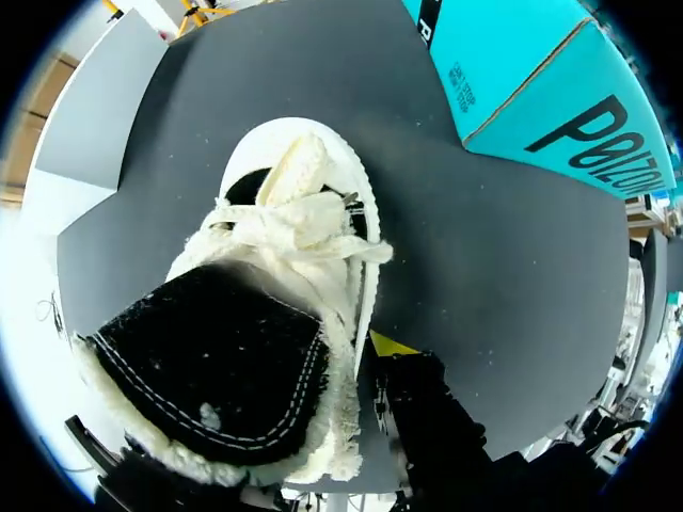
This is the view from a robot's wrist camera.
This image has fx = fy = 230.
Along the camera's viewing axis, the point at <422, 200> is 15 cm out.
The estimated distance from the point at <515, 225> to the point at <376, 161> is 13 cm.
The distance between the lens and the point at <489, 338> is 15 cm.
The point at <515, 225> sits 15 cm from the camera.
From the lens, the point at <376, 161> is about 15 cm away.
The point at <395, 288> sits 15 cm from the camera.
The point at <433, 334> lies at roughly 15 cm from the camera.
